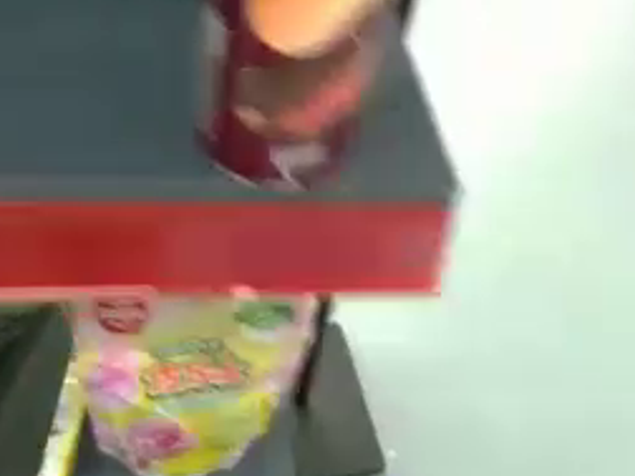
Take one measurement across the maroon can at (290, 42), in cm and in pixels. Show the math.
Physical size ≈ 6.3 cm
Edge pixels: (204, 32), (382, 54)
Apparent size = √((382 − 204)² + (54 − 32)²) = 179 px
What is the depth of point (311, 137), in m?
0.31
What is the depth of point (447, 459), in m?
1.36
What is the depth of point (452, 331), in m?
1.51
